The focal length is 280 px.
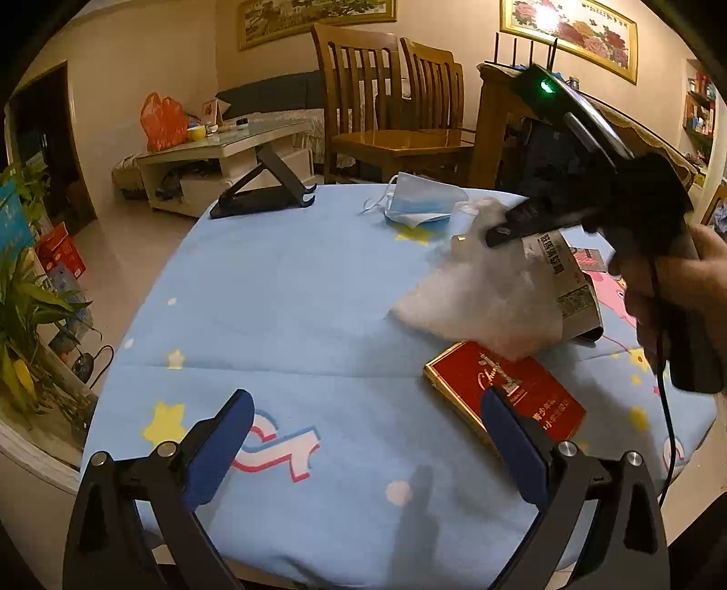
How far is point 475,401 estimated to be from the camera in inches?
5.27

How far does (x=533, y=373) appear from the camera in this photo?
0.141 meters

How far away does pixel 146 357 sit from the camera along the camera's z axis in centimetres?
16.4

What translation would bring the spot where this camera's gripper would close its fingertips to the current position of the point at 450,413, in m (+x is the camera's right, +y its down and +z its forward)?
(0.048, 0.022, 0.014)

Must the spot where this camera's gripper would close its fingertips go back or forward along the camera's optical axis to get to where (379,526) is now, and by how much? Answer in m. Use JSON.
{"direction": "back", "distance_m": 0.028}

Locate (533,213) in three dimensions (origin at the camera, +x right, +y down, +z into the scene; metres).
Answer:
(0.098, -0.058, 0.133)

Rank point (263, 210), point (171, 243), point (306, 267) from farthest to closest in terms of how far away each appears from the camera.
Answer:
point (171, 243) > point (263, 210) > point (306, 267)

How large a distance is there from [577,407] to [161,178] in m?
2.182

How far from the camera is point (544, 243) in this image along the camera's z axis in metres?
0.171

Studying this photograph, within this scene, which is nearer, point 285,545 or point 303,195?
point 285,545

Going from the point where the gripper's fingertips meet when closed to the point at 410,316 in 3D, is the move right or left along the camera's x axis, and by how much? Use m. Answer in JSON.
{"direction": "right", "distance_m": 0.032}

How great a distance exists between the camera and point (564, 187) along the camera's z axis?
10.8cm

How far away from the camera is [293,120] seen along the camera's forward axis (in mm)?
1227

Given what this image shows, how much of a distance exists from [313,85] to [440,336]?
2588mm

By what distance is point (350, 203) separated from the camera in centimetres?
33.2

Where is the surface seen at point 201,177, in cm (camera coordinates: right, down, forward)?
(-80.8, -66.9, 108.9)

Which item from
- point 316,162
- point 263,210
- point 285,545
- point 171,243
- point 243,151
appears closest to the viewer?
point 285,545

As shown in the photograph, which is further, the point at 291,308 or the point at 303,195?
the point at 303,195

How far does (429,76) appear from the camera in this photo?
37.87 inches

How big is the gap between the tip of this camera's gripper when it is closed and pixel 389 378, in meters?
0.035

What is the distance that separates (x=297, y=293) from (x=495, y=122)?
2.760 ft

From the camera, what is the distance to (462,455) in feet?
0.417

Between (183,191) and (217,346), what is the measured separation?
1503 millimetres

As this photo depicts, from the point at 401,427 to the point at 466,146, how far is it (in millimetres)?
1017

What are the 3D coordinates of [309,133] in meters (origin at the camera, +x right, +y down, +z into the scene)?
(-0.328, -1.061, 1.377)

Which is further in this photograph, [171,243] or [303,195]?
[171,243]

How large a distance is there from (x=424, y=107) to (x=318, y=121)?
2.235 feet
